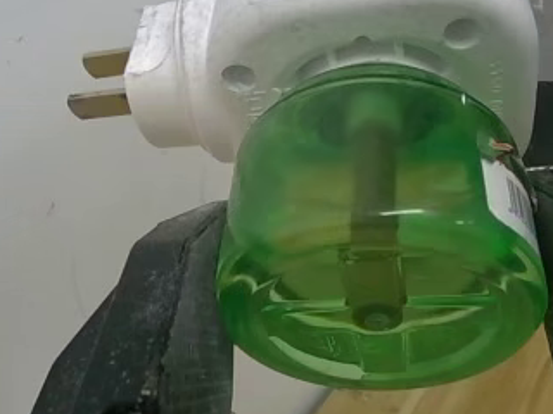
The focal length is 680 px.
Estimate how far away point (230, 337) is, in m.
0.09
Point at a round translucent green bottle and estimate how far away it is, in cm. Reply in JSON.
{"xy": [382, 264], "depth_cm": 7.7}
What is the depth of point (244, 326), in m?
0.08
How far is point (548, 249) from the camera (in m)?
0.09
